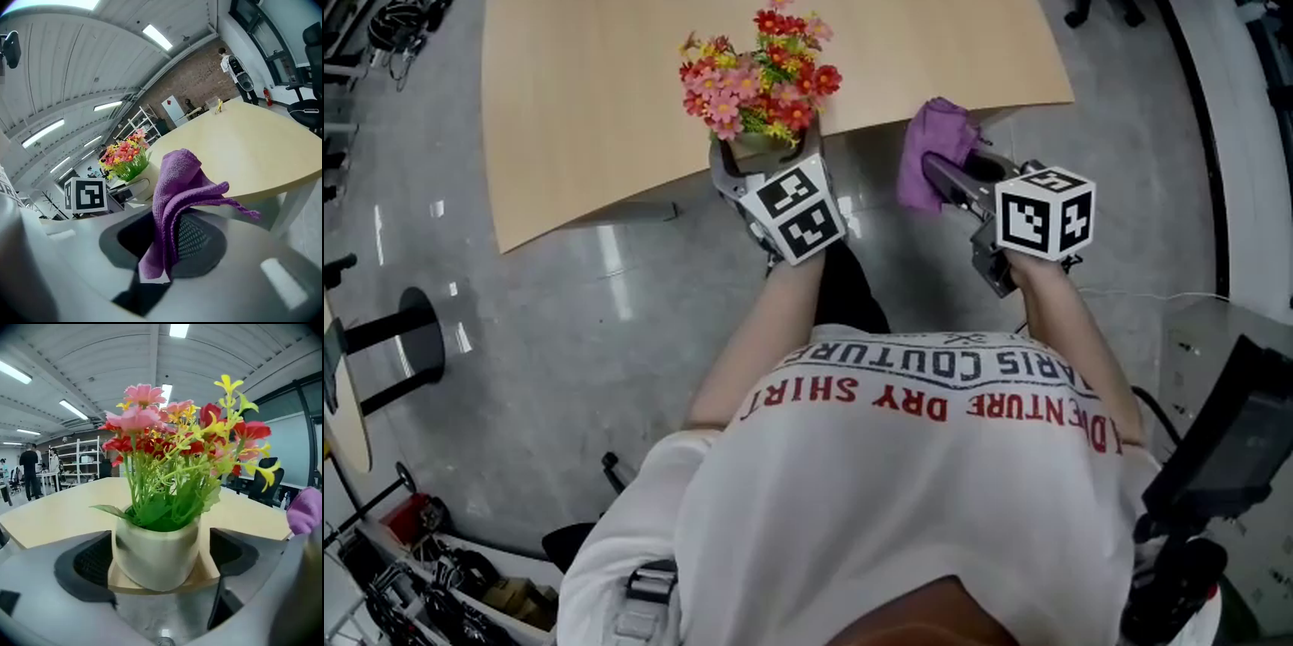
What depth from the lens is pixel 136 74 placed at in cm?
271.9

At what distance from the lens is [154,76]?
9.658 ft

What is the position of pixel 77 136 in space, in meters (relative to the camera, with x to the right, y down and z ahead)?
(-4.043, -1.149, 3.709)

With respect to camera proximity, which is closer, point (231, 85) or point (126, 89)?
point (231, 85)

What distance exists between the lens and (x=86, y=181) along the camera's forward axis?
0.155 meters

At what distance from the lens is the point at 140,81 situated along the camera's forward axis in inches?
131.63

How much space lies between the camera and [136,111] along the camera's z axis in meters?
4.685

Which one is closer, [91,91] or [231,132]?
[231,132]

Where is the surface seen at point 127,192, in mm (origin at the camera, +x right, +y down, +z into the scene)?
(-78, 74, 209)

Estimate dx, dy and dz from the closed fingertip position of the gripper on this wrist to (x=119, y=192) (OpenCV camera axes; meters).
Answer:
(-0.089, 0.020, 0.091)

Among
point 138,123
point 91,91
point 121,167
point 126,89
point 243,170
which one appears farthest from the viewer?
point 138,123

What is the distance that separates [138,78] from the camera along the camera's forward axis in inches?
119.22

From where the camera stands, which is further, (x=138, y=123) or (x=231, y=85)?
(x=138, y=123)

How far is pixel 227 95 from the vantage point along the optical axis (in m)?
2.589

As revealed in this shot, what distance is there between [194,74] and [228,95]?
146.4cm

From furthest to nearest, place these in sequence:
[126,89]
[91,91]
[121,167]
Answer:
[126,89] > [91,91] > [121,167]

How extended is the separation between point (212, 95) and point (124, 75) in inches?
125.72

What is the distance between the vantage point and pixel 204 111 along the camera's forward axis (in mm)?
2924

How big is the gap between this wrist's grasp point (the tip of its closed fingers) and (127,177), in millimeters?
176

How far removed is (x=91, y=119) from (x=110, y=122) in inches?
70.29

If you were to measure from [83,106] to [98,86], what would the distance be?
776 millimetres

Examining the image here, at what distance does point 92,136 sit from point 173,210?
6.281m

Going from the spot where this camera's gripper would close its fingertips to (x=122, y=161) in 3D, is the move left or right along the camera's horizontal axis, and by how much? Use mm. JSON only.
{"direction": "left", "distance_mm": 99}

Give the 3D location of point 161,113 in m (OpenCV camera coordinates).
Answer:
(0.003, -2.229, 4.176)

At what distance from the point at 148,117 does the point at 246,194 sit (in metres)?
4.279

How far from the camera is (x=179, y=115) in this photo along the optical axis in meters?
3.264

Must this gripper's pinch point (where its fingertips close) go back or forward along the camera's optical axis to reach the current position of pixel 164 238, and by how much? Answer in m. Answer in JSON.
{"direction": "back", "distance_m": 0.028}
